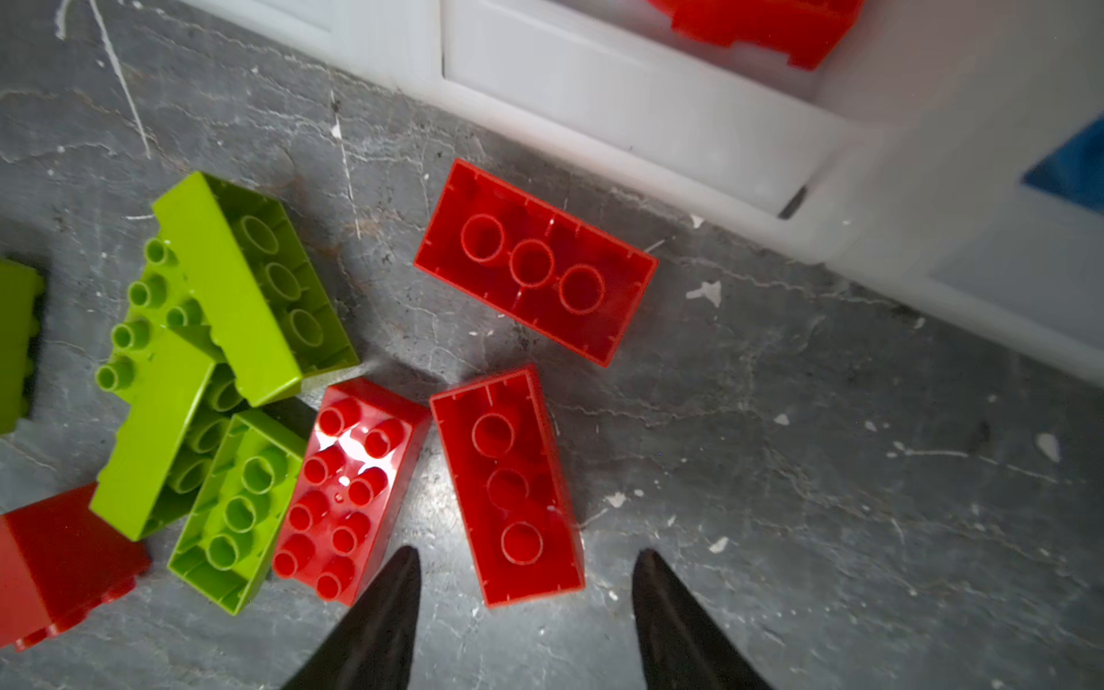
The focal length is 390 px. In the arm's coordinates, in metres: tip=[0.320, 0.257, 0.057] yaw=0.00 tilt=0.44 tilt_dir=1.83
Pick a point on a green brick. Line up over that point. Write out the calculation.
Green brick: pixel (174, 427)
Spot straight below the gripper: (534, 516)
Error right in the picture ~ -0.109 m
Error up in the picture ~ 0.026 m
Picture right, in the arm's axes = (cos(yaw), sin(yaw)) = (cos(0.00), sin(0.00)) = (1.000, 0.000)
Picture up, in the arm's axes = (-sin(yaw), cos(yaw)) = (0.000, 1.000)
Move = error right * picture right + error up * picture up = -0.109 * (1.000, 0.000) + 0.026 * (0.000, 1.000) = (-0.109, 0.026) m
Target = tip + move = (0.320, 0.257) + (-0.109, 0.026) = (0.211, 0.283) m
Length of the move = sqrt((-0.109)**2 + 0.026**2) = 0.112 m
Already lined up (within 0.02 m)? 0.112 >= 0.02, so no
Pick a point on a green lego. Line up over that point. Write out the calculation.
Green lego: pixel (224, 549)
Spot straight below the gripper: (534, 516)
Error right in the picture ~ -0.118 m
Error up in the picture ~ -0.024 m
Picture right, in the arm's axes = (cos(yaw), sin(yaw)) = (cos(0.00), sin(0.00)) = (1.000, 0.000)
Picture up, in the arm's axes = (-sin(yaw), cos(yaw)) = (0.000, 1.000)
Move = error right * picture right + error up * picture up = -0.118 * (1.000, 0.000) + (-0.024) * (0.000, 1.000) = (-0.118, -0.024) m
Target = tip + move = (0.320, 0.257) + (-0.118, -0.024) = (0.202, 0.233) m
Length of the move = sqrt((-0.118)**2 + (-0.024)**2) = 0.120 m
Already lined up (within 0.02 m)? 0.120 >= 0.02, so no
